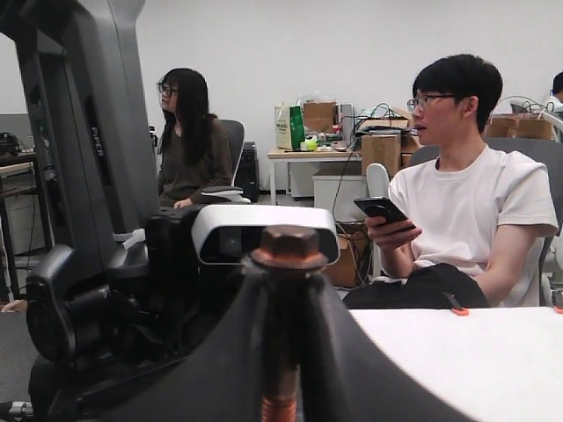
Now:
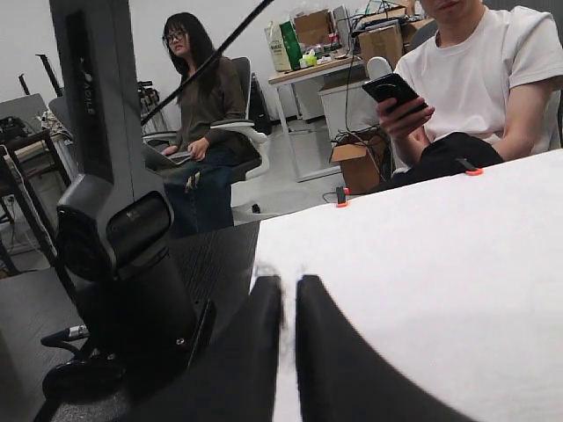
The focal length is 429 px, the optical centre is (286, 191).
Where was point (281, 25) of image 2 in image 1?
[291, 108]
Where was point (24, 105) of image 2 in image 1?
[22, 124]
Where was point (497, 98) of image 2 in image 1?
[485, 232]
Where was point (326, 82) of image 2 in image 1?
[322, 168]
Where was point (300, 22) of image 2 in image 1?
[308, 108]
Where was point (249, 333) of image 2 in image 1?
on the gripper
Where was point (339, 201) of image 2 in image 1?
hidden
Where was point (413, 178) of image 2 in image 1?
[399, 302]
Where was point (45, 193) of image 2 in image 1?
[16, 212]
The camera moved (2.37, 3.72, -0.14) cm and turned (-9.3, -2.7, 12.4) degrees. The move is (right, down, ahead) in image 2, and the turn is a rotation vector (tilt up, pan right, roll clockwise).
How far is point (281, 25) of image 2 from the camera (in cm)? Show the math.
Same point in image 1: (291, 108)
Lens distortion: small
With the camera's turn undone = (291, 108) rotated by (9.3, 2.7, -12.4) degrees = (285, 32)
Disparity in y = 32 - 25 = 7 px, too small to triangulate
Depth by eye ~ 278.7 cm
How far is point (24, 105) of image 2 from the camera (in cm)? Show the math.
Same point in image 1: (22, 124)
Lens distortion: small
With the camera's turn undone = (22, 124) rotated by (9.3, 2.7, -12.4) degrees = (27, 111)
Disparity in y = 111 - 105 = 6 px, too small to triangulate
Depth by eye ~ 311.1 cm
